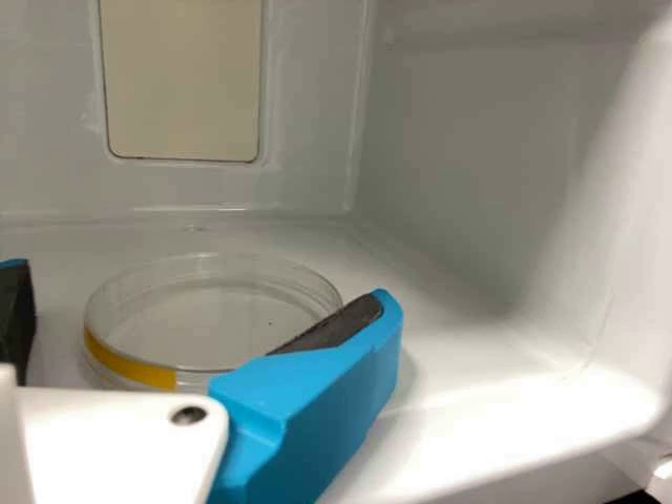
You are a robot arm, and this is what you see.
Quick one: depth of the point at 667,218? Roughly 13.3 cm from the viewpoint.
